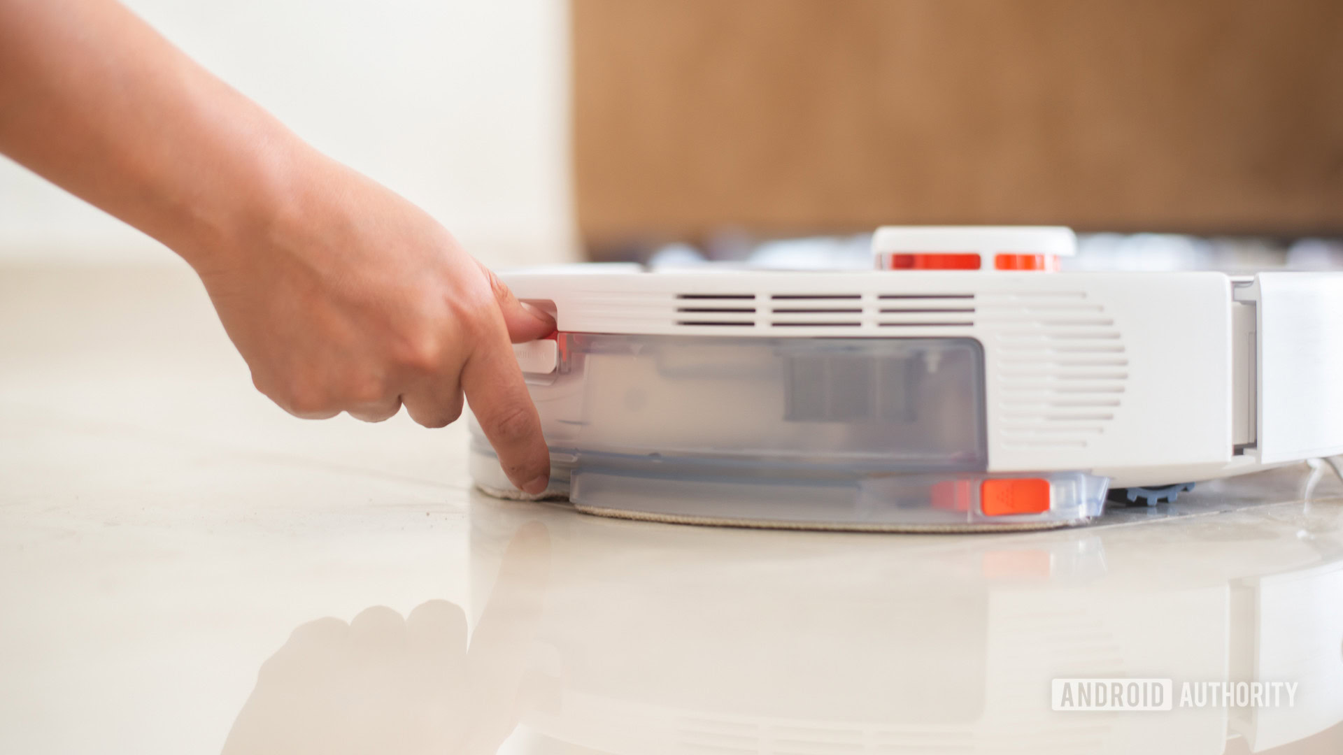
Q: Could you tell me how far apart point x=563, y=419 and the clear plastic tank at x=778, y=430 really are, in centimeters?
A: Approx. 7.7 centimeters.
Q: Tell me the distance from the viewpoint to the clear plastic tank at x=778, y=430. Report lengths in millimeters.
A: Approx. 511 millimeters.
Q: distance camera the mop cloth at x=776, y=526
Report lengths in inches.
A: Approx. 20.5 inches.
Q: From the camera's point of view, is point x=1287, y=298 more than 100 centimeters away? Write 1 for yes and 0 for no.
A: 0
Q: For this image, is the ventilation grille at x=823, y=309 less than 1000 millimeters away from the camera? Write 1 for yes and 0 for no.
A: 1
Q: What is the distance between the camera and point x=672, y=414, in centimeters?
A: Approx. 52.0 centimeters.
